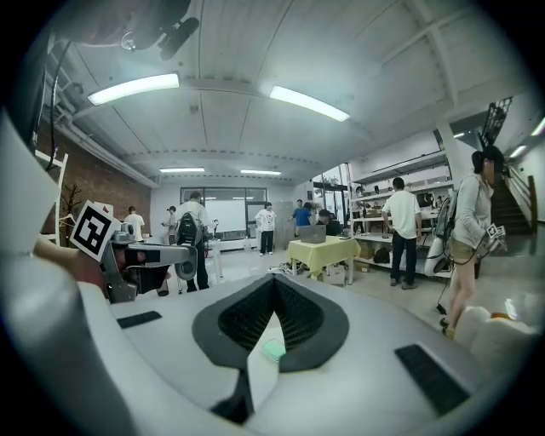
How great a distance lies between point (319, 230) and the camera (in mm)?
1658

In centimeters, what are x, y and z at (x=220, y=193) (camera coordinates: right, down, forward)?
(-216.0, -81.2, 479.8)

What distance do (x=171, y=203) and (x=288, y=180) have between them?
4.810 m

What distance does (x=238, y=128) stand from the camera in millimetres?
2079

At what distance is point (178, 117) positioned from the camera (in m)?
1.504

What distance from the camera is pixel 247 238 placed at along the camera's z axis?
489.0 cm

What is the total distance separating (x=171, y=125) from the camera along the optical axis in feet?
5.364

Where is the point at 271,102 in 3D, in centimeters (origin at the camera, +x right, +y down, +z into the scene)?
(-5.9, -163.8, 154.1)

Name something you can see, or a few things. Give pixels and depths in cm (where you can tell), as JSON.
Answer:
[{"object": "soap", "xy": [272, 349]}, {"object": "yellow-covered table", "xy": [322, 249], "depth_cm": 148.0}]

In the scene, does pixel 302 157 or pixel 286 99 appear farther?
pixel 302 157

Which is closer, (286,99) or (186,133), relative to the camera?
(286,99)

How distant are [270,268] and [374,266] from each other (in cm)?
219.5

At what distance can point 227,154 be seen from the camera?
2.974m

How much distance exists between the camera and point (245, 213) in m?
5.057

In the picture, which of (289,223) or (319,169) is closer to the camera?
(319,169)

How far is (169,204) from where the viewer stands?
4.059 m

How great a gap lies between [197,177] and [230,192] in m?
1.429

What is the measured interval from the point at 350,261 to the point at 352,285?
1.311ft
